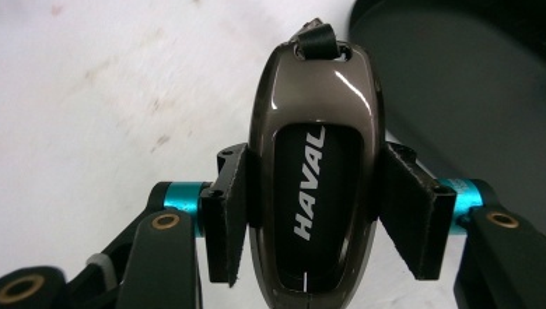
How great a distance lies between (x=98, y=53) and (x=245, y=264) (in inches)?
8.76

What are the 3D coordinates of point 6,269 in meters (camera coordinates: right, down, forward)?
(-0.180, 0.078, 0.208)

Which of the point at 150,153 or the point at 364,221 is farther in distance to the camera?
the point at 150,153

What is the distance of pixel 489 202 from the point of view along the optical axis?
75mm

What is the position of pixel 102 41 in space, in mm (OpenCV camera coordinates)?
(-152, -102, 275)

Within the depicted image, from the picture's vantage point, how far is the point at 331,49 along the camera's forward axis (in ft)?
0.304

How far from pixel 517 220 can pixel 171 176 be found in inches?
7.89

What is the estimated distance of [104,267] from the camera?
6.9 cm

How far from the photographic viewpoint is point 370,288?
0.599 ft

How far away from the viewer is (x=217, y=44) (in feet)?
0.859

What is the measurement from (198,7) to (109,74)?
9.9cm

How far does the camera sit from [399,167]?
0.083m

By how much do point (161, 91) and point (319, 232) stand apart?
0.199m

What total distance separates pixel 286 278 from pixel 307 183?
37 mm

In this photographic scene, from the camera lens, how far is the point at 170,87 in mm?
249

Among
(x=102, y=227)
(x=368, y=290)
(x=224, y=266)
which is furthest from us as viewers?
(x=102, y=227)

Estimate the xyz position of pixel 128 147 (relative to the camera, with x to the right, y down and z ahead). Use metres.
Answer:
(-0.110, -0.005, 0.232)

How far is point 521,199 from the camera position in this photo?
193mm

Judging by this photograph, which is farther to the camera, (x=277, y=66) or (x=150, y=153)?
(x=150, y=153)

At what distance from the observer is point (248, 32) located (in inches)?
10.36

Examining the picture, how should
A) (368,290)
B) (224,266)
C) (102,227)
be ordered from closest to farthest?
(224,266)
(368,290)
(102,227)

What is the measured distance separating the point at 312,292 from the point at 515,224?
0.214 ft

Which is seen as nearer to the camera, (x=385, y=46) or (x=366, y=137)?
(x=366, y=137)
